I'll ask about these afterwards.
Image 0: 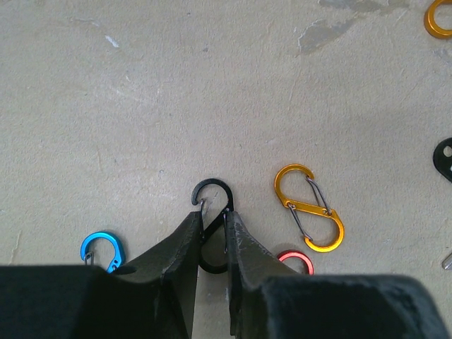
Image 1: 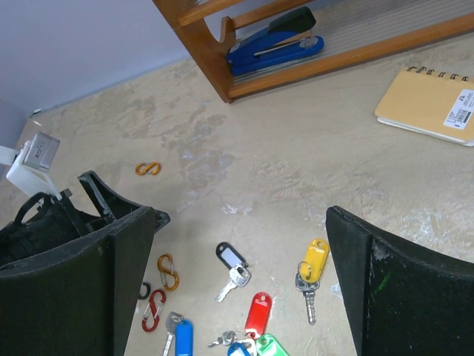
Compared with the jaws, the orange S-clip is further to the left in the image.
